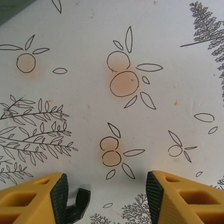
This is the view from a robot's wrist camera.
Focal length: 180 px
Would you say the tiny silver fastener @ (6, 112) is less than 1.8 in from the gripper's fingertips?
No.

